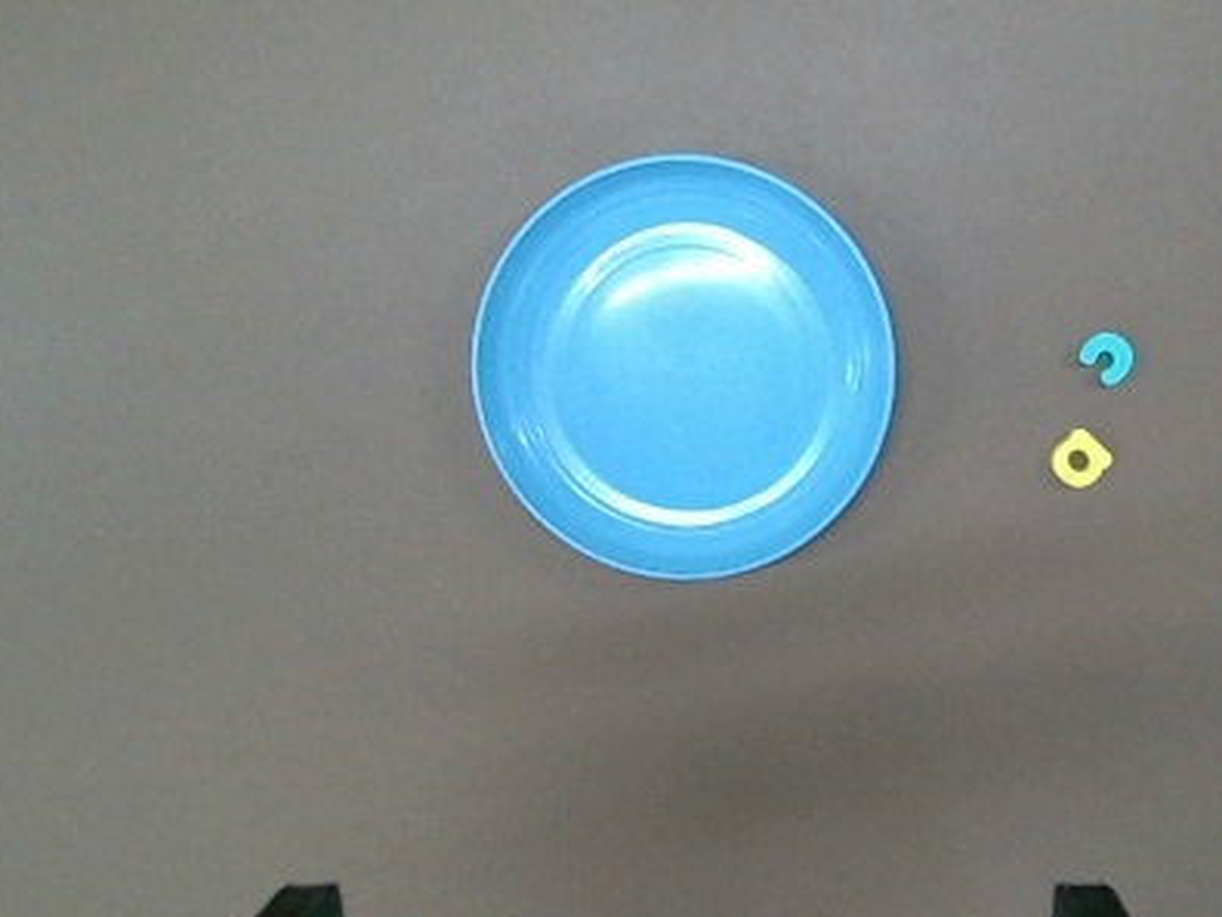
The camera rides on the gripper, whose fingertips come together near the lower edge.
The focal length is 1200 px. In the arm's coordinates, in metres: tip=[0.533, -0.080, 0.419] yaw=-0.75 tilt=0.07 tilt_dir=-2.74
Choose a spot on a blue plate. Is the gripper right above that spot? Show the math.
Blue plate: pixel (683, 334)
Going straight down, the gripper lands at: (783, 452)
Error right in the picture ≈ -0.047 m
Error up in the picture ≈ 0.058 m
Picture right, in the arm's axes = (cos(yaw), sin(yaw)) = (cos(-0.75), sin(-0.75)) = (0.732, -0.682)
Picture up, in the arm's axes = (-sin(yaw), cos(yaw)) = (0.682, 0.732)
Move = error right × picture right + error up × picture up = -0.047 × (0.732, -0.682) + 0.058 × (0.682, 0.732) = (0.005, 0.075) m
New position = tip + move = (0.533, -0.080) + (0.005, 0.075) = (0.538, -0.005) m
Distance to move = √(0.005² + 0.075²) = 0.075 m
Lined up (within 0.02 m)? 0.075 ≥ 0.02, so no
